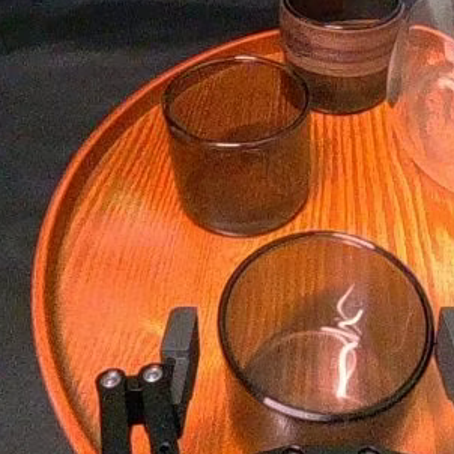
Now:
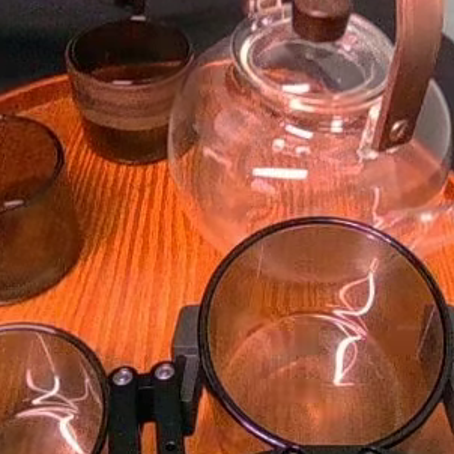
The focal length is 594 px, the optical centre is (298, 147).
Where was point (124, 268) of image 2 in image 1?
[352, 206]
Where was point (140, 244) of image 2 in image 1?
[363, 185]
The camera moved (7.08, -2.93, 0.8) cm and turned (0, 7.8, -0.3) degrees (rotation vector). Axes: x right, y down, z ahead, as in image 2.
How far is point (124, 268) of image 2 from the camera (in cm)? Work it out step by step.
Same point in image 1: (352, 206)
Lens distortion: small
Corrected for the turn = (352, 206) rotated by (0, -7.8, 0.3) degrees = (271, 206)
Disparity in x = 271 − 124 = 147 px
Pixels from centre = 271 − 298 = -27 px
Depth = (focal length × move right − pixels from centre × move ahead) ÷ disparity = (594 × 7.08 − (-27) × 0.8) ÷ 147 = (4205.52 − (-21.6)) ÷ 147 = 4227.12 ÷ 147 = 28.8 cm
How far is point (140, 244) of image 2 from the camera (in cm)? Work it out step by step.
Same point in image 1: (363, 185)
Lens distortion: small
Corrected for the turn = (363, 185) rotated by (0, -7.8, 0.3) degrees = (282, 185)
Disparity in x = 282 − 140 = 142 px
Pixels from centre = 282 − 298 = -16 px
Depth = (focal length × move right − pixels from centre × move ahead) ÷ disparity = (594 × 7.08 − (-16) × 0.8) ÷ 142 = (4205.52 − (-12.8)) ÷ 142 = 4218.32 ÷ 142 = 29.7 cm
